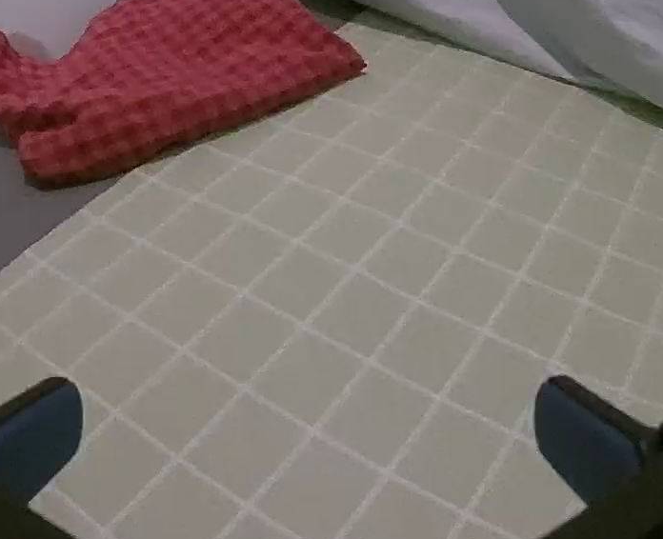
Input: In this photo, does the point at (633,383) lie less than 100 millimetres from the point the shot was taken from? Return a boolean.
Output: False
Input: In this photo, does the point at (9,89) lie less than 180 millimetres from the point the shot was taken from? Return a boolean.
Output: False
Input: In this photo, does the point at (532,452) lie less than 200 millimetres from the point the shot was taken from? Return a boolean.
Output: False
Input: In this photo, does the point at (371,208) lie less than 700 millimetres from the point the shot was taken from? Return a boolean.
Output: True
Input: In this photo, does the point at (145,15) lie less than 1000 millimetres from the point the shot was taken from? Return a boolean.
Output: True
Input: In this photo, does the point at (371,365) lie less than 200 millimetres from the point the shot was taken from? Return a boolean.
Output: False
